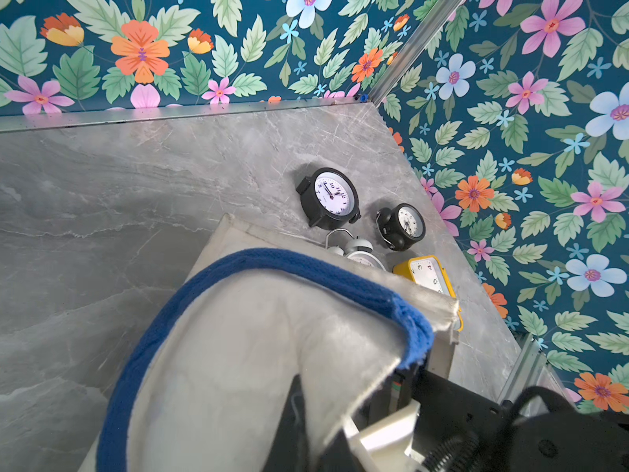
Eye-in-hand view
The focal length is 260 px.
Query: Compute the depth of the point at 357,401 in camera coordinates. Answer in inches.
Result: 3.2 in
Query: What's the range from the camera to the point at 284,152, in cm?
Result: 51.6 cm
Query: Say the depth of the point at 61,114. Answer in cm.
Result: 35.9 cm
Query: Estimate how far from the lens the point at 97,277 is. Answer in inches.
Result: 12.1 in
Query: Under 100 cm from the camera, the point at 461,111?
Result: Yep
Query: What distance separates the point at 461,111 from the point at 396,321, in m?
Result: 0.682 m
